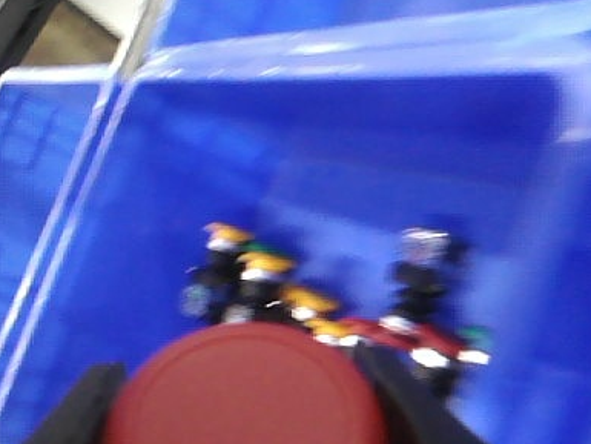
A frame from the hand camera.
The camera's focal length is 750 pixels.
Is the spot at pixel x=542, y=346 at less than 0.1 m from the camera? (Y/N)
N
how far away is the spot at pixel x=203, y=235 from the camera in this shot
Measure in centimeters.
65.4 cm
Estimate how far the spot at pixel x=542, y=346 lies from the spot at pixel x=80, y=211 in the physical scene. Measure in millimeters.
415 mm
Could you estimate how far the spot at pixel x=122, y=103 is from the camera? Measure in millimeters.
598 mm
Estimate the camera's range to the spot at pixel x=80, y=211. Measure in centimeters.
58.8 cm
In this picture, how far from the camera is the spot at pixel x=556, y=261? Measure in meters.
0.258 m
